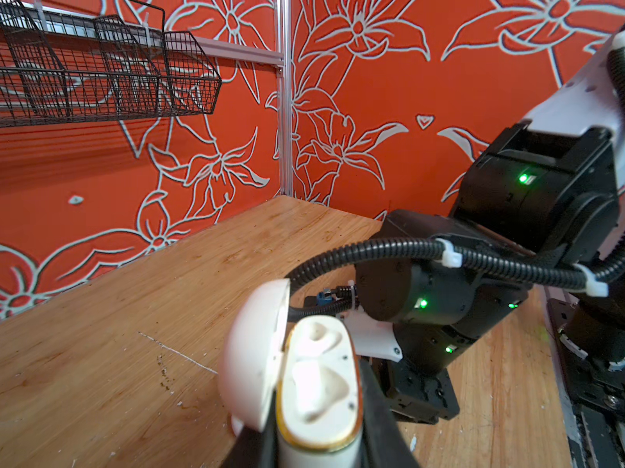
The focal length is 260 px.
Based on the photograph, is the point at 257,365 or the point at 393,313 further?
the point at 393,313

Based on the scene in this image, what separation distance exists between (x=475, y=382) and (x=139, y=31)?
29.06 inches

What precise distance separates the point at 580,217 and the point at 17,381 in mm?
573

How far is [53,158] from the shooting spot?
0.441 meters

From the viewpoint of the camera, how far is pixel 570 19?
46.5 centimetres

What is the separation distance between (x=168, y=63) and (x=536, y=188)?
2.093 feet

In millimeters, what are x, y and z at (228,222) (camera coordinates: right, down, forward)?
(-226, -31, 718)

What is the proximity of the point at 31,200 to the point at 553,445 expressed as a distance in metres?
0.768

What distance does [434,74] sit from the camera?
610mm

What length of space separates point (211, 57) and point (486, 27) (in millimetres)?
608

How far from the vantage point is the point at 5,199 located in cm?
40.9

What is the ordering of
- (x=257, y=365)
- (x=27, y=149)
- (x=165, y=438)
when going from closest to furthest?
1. (x=257, y=365)
2. (x=165, y=438)
3. (x=27, y=149)

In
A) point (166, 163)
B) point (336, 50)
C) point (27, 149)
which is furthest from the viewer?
point (336, 50)

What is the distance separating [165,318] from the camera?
423mm

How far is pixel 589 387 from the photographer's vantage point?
322 mm

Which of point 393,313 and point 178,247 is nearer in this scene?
point 393,313

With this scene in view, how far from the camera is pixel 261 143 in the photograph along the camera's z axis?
823 millimetres

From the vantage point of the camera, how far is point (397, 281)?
0.532 ft

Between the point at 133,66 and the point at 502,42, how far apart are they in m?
0.737

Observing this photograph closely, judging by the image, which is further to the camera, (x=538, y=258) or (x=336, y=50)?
(x=336, y=50)

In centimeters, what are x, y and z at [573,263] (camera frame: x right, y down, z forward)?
(15.8, 1.6, 15.7)

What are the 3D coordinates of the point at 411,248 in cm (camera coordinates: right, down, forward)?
(5.2, 0.7, 13.7)

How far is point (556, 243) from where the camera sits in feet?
0.506
